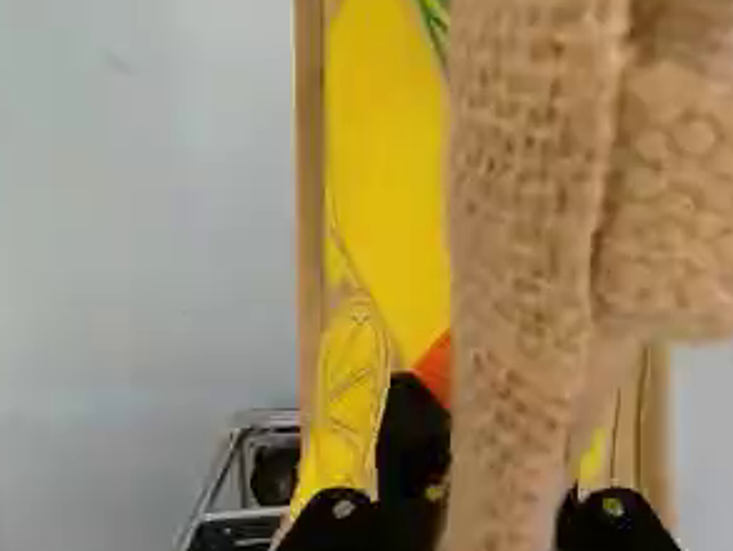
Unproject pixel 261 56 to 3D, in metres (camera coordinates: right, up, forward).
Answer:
(-0.155, 0.332, 0.932)

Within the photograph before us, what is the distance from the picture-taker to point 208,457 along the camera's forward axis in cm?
109.7

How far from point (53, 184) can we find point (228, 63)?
0.324 meters

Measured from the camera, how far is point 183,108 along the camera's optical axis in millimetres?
957

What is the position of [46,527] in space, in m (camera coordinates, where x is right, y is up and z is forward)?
(-0.537, -0.429, 1.140)

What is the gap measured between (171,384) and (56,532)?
1.109 ft

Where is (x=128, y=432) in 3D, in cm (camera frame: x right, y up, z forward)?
(-39.0, -26.2, 109.4)

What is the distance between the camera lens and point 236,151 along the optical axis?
0.970m

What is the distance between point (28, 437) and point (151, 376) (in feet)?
0.734

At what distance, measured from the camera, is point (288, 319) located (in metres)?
1.031

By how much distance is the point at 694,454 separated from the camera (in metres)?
1.072

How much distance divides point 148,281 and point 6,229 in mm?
217

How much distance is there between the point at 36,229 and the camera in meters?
1.011

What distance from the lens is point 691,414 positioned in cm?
104.8

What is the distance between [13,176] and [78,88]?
0.167 meters

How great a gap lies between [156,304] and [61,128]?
297 millimetres

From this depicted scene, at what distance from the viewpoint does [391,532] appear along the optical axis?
12.5 centimetres

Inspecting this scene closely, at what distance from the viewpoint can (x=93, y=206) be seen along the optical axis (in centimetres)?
100.1
